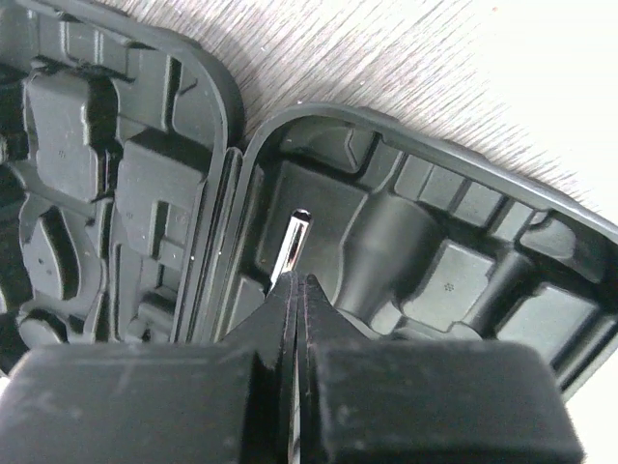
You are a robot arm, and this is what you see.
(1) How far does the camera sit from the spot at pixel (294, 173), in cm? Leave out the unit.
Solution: 15.2
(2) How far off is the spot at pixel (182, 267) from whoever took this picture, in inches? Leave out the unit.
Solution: 6.6
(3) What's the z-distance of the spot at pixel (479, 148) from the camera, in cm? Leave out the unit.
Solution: 14.3
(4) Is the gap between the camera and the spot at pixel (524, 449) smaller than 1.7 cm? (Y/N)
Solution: N
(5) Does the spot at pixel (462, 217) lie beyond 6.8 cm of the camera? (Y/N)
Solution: Y
